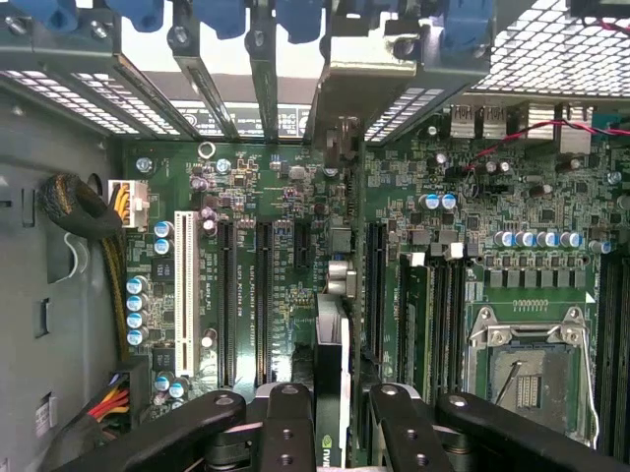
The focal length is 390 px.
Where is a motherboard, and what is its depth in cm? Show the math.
Position in the image: (458, 260)
Opposite edges: (127, 307), (602, 291)
Apparent size = sqrt((602 - 127)**2 + (307 - 291)**2) = 475 px
True size ~ 27.3 cm
Distance = focal length * true size / apparent size = 390 * 27.3 / 475 = 22.4 cm
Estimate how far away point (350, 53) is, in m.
0.10
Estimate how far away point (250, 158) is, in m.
0.21
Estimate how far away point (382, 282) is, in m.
0.22
